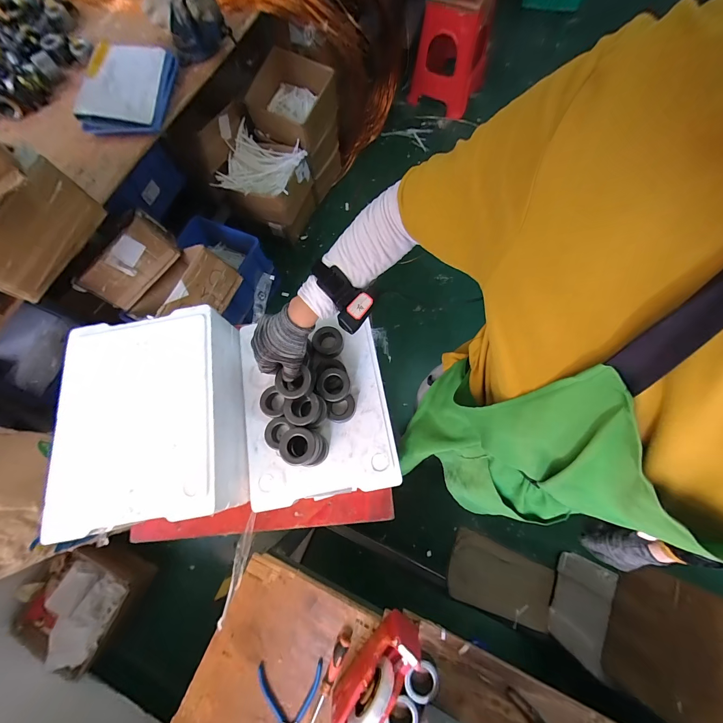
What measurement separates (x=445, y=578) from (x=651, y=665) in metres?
0.598

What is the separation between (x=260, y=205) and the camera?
140.9cm

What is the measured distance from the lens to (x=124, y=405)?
559mm

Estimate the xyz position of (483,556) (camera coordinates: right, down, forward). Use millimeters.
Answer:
(488, 781, 1217)

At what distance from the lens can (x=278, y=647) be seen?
0.644 m

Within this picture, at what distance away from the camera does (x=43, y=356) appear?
51.75 inches

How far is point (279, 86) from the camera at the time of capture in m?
1.370

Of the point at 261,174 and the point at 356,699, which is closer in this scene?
the point at 356,699

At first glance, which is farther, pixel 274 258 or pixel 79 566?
pixel 274 258

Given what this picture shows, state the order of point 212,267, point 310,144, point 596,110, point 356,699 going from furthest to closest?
point 310,144 → point 212,267 → point 356,699 → point 596,110

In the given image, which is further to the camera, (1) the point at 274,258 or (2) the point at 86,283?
(1) the point at 274,258

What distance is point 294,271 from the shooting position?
1703 mm

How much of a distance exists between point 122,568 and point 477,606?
1.343m

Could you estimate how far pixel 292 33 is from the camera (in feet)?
3.761

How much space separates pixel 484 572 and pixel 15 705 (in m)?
1.553

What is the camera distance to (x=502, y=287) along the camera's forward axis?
24.8 centimetres

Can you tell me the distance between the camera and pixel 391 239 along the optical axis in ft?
1.256

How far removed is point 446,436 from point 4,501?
1116 mm

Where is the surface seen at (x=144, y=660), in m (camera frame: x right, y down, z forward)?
(-0.792, 1.090, 1.106)

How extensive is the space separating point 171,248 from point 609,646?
5.874 feet

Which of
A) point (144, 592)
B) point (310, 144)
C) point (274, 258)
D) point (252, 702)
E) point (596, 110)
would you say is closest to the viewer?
point (596, 110)

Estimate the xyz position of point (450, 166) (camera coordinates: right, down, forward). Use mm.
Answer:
(79, -175, 272)

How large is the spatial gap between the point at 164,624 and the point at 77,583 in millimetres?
347
